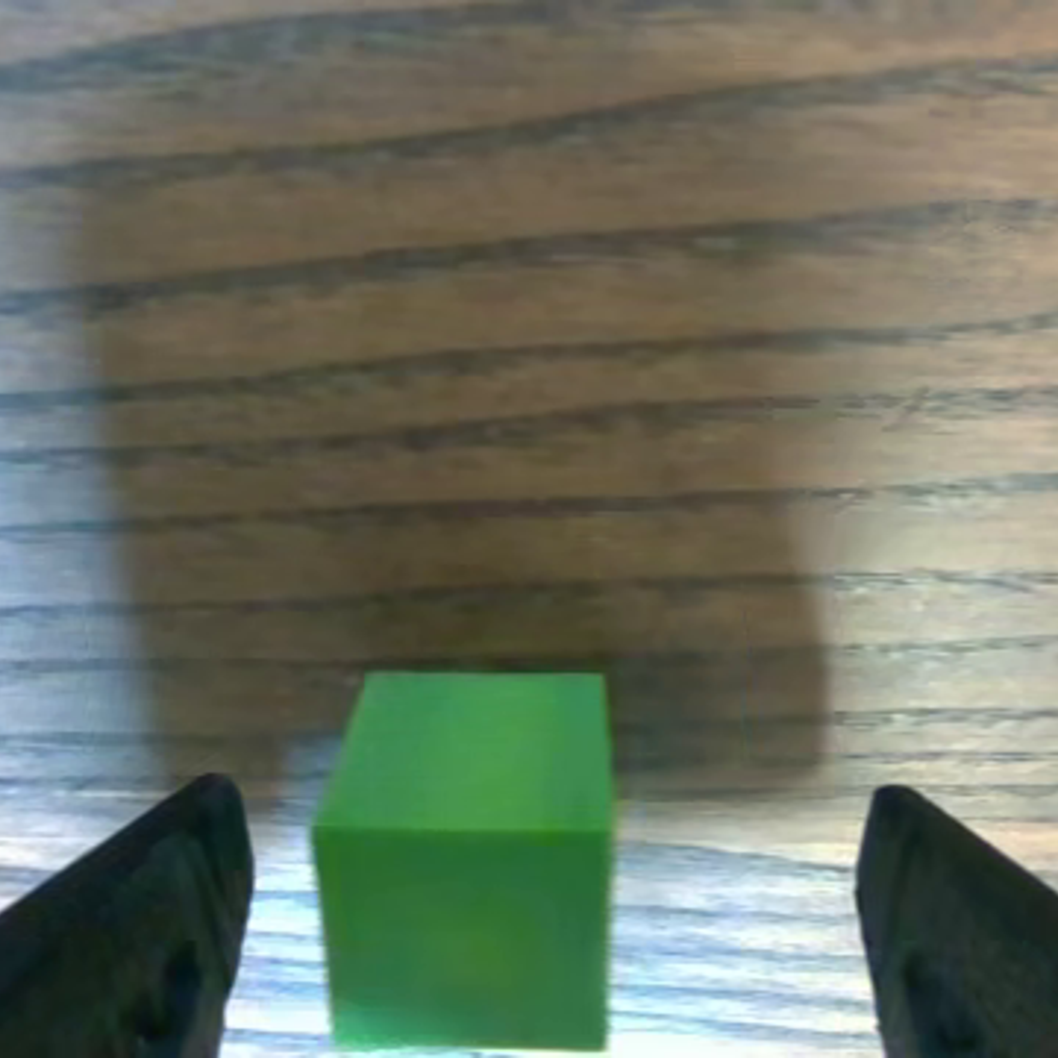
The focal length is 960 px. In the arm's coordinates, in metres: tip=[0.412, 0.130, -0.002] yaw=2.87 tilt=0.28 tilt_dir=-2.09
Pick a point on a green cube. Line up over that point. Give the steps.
Green cube: pixel (471, 856)
Going straight down, the gripper lands at: (557, 823)
Error right in the picture: about -0.007 m
Error up in the picture: about 0.007 m, ignoring height (the point only appears below the landing spot because of the viewpoint)
Picture right, in the arm's axes = (cos(yaw), sin(yaw)) = (cos(2.87), sin(2.87)) = (-0.963, 0.268)
Picture up, in the arm's axes = (-sin(yaw), cos(yaw)) = (-0.268, -0.963)
Move = error right * picture right + error up * picture up = -0.007 * (-0.963, 0.268) + 0.007 * (-0.268, -0.963) = (0.005, -0.009) m
New position = tip + move = (0.412, 0.130) + (0.005, -0.009) = (0.417, 0.121) m
Distance to move = sqrt(0.005^2 + (-0.009)^2) = 0.010 m
Lined up before moving (within 0.02 m)? 0.010 < 0.02, so yes
